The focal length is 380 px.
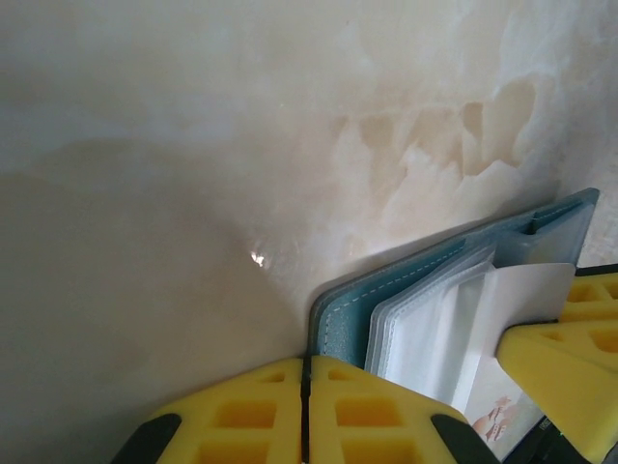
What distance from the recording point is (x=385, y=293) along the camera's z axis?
3.81 inches

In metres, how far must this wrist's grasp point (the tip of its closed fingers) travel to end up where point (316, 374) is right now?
0.017

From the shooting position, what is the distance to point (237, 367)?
78mm

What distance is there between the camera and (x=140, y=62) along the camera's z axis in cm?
4.7

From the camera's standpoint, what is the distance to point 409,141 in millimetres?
86

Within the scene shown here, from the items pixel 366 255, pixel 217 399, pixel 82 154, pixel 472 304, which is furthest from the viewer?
pixel 472 304

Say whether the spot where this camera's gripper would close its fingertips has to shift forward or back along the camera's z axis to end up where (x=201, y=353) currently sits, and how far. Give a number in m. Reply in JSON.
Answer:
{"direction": "back", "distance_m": 0.023}

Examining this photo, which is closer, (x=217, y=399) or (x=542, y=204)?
(x=217, y=399)

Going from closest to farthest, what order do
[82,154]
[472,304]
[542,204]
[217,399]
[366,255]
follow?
[82,154]
[217,399]
[366,255]
[472,304]
[542,204]

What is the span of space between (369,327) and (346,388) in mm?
27

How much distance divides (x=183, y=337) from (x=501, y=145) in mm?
104

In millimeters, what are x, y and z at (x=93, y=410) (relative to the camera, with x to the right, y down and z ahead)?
(-34, 28, 61)

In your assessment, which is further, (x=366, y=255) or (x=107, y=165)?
(x=366, y=255)

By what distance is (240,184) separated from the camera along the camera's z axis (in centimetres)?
6.2

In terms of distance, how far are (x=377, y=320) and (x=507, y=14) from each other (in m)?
0.081

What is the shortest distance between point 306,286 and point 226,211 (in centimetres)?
2.8

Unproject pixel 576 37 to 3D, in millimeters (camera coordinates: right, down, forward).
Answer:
(86, -62, 118)

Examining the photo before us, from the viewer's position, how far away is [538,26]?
10.2cm

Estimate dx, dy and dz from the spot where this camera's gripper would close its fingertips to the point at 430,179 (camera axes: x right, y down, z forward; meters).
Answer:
(0.032, -0.048, 0.003)

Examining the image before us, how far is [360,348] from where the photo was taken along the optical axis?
98mm

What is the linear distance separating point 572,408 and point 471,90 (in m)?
0.097

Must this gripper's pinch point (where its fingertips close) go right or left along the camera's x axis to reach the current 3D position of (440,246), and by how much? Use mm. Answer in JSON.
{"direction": "right", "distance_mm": 39}

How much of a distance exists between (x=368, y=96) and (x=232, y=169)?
3.1 cm

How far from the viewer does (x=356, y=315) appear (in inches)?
3.63

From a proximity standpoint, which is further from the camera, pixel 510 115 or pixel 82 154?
pixel 510 115

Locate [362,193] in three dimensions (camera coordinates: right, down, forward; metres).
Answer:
(0.013, -0.009, 0.082)

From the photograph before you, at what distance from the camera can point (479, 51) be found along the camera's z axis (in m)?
0.089
